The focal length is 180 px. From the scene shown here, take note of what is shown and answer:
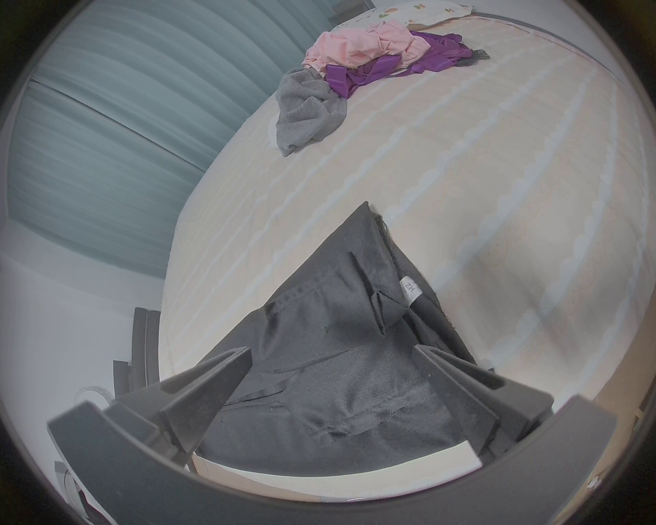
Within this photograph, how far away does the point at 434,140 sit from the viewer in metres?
0.16

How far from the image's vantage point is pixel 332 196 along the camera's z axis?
22.4cm

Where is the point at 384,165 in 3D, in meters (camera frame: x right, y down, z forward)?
(0.069, -0.118, 0.192)

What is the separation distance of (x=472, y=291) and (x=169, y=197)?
76.92 inches

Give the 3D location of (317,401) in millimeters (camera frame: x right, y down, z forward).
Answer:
(-10, 138, 148)

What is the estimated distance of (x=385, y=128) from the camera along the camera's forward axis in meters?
0.21

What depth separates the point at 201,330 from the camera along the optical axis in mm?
338

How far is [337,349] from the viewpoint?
159mm

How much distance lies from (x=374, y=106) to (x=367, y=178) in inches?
6.69

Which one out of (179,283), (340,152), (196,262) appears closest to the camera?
(340,152)

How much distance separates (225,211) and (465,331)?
0.54 m

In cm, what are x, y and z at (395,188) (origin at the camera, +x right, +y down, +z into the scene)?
(7.3, -8.0, 17.7)

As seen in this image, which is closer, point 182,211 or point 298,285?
point 298,285

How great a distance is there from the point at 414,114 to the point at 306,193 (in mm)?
197

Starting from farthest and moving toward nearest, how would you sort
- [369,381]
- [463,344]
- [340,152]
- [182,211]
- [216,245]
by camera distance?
[182,211], [216,245], [340,152], [369,381], [463,344]

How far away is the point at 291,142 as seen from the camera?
10.95 inches

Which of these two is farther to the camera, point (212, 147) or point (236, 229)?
point (212, 147)

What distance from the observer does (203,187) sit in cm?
80.6

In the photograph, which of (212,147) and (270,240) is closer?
(270,240)

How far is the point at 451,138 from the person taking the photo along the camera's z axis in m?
0.15

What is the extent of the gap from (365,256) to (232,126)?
1.51 m

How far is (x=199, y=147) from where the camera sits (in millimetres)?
1017

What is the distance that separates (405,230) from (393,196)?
0.141ft
